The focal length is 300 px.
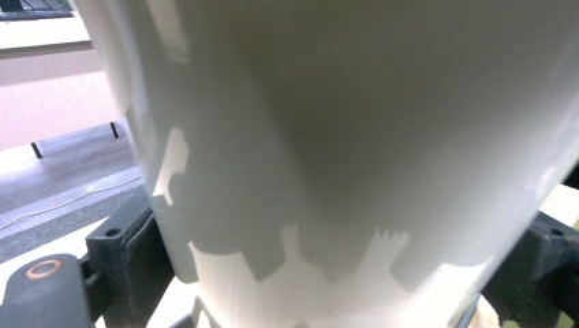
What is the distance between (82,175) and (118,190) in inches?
11.01

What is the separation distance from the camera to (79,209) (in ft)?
4.464

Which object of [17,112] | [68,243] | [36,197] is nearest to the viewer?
[68,243]

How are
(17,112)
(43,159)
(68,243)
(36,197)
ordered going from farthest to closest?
(43,159)
(36,197)
(17,112)
(68,243)

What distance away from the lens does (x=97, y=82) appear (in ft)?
4.278

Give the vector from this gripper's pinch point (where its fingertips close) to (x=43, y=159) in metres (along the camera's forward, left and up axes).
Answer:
(1.607, 1.453, 0.037)

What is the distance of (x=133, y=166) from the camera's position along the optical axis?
1.682 metres

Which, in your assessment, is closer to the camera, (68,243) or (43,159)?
(68,243)

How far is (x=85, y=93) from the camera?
1290 mm

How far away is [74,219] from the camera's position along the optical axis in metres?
1.309

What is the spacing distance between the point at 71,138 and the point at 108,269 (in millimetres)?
2353

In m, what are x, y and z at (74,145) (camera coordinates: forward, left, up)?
(1.874, 1.371, 0.119)

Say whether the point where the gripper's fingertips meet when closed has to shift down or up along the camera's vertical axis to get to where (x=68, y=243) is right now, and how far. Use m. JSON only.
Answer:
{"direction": "down", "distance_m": 0.077}

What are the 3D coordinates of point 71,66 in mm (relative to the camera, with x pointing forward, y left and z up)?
(1214, 900, 405)

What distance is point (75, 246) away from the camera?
308mm

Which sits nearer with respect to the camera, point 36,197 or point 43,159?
point 36,197

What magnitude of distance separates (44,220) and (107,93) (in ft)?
2.059

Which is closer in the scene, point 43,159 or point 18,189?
point 18,189

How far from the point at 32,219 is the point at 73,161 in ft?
1.612

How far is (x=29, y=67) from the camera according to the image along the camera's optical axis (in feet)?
3.687

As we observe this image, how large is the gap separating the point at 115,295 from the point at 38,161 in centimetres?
216.1

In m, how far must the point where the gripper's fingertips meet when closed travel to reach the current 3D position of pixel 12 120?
1.518

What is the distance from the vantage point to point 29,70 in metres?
1.126

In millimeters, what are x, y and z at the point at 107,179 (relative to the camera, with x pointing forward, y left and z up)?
(1568, 970, -82)

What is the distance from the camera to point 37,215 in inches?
52.26

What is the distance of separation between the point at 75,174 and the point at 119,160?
0.223 metres
